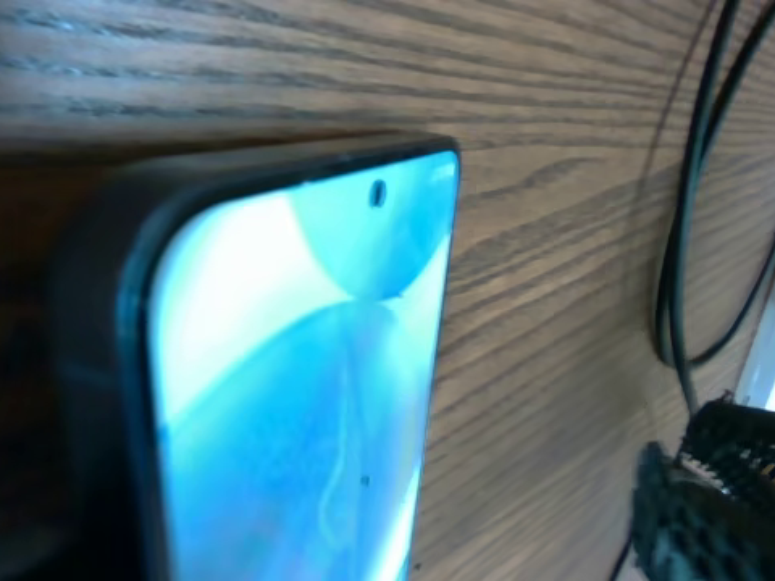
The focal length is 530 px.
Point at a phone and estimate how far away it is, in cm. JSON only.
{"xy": [247, 288], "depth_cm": 6.2}
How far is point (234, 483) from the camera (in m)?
0.07
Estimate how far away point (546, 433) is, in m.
0.18
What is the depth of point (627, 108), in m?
0.15
